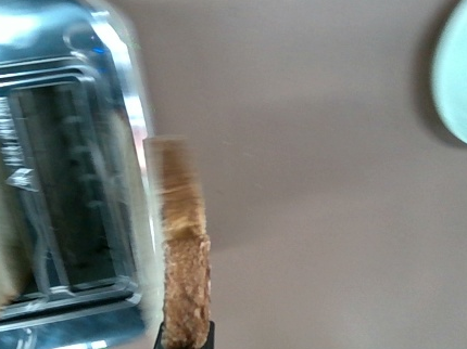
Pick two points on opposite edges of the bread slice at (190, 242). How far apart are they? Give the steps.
Physical size ≈ 1.6 cm
Edges: (162, 245), (208, 241)
Apparent size = √((208 - 162)² + (245 - 241)²) = 46 px
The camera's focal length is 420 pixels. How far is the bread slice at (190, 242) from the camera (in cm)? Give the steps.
Depth = focal length × physical size / apparent size = 420 × 1.6 / 46 = 14.6 cm
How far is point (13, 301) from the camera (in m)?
0.275
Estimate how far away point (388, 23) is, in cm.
43.1
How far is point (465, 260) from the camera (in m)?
0.566
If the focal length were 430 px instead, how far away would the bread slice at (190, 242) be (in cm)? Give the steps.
Depth = focal length × physical size / apparent size = 430 × 1.6 / 46 = 15.0 cm
